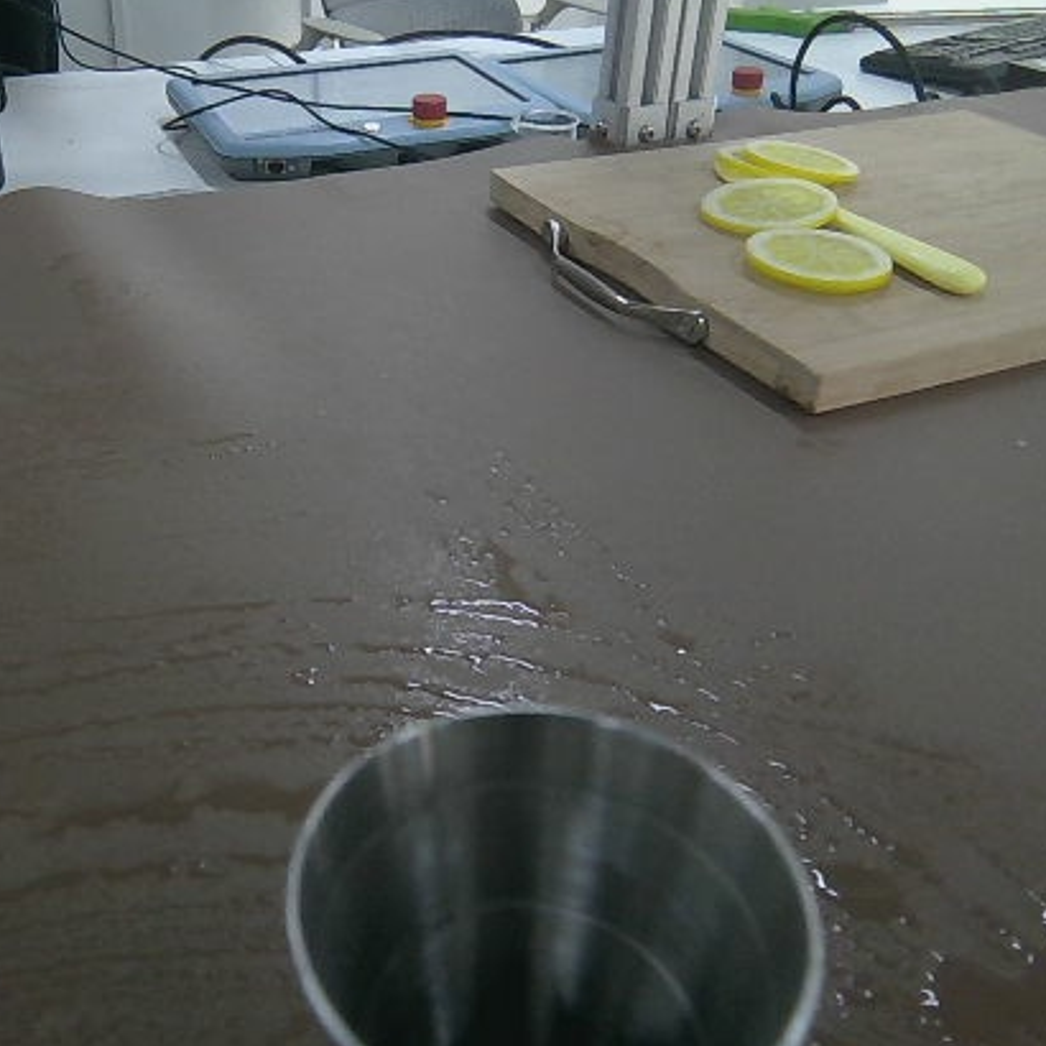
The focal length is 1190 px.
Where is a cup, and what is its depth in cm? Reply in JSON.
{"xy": [529, 886], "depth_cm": 20.0}
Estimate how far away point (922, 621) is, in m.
0.33
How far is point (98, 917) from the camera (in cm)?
23.9
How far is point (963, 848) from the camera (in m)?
0.26
